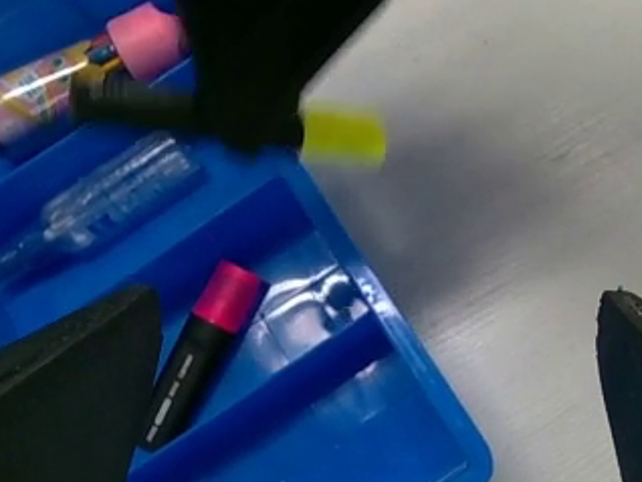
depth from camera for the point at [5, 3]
17.1 inches.
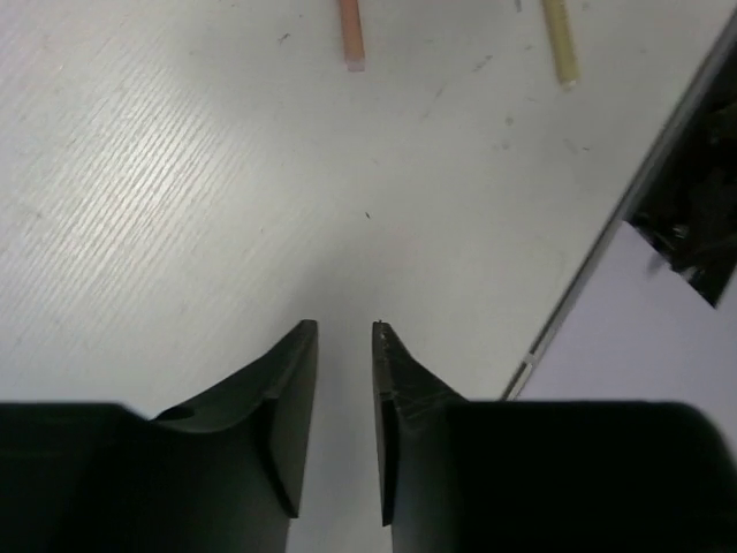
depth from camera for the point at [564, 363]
12.8 inches.
